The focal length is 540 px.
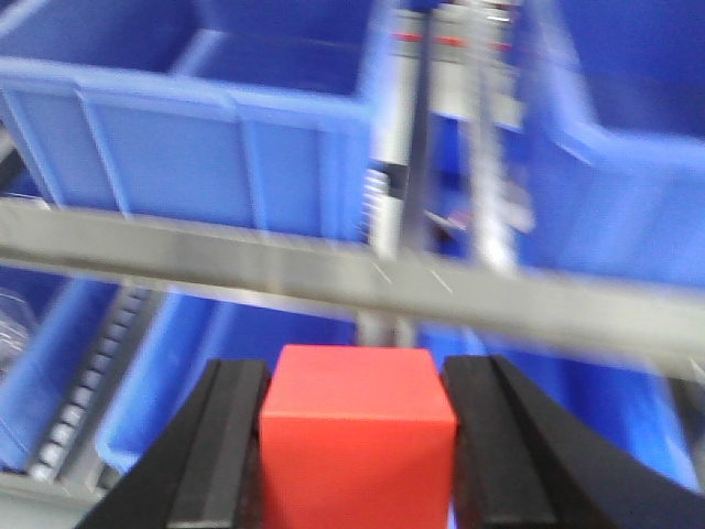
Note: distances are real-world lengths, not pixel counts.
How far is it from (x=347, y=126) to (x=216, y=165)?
0.131 meters

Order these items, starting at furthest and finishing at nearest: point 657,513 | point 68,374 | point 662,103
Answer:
point 68,374
point 662,103
point 657,513

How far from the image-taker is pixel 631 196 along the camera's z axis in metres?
0.449

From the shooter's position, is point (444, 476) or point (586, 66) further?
point (586, 66)

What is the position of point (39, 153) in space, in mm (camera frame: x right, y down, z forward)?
(-296, -88, 523)

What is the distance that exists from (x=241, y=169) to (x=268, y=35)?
467 millimetres

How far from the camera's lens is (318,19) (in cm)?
84.1

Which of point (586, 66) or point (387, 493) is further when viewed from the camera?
point (586, 66)

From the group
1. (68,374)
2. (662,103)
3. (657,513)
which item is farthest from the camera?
(68,374)

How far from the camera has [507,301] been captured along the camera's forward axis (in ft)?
1.770

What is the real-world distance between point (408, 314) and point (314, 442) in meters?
0.479

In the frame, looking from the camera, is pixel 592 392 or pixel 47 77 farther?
pixel 592 392

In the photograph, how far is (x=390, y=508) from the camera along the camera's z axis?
10.3 cm

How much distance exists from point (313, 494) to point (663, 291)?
51.3 cm

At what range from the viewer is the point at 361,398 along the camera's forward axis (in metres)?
0.101

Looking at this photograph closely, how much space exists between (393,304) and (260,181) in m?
0.185

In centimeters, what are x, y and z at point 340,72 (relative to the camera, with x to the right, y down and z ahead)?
(-1.7, -26.0, 81.8)

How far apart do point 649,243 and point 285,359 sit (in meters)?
0.457

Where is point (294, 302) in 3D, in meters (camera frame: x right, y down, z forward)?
(-0.061, 0.060, 0.581)

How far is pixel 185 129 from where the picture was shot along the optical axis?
470 millimetres

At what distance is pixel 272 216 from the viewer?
1.747 ft

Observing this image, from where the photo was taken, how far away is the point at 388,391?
104 mm

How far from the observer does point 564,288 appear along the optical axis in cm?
52.1
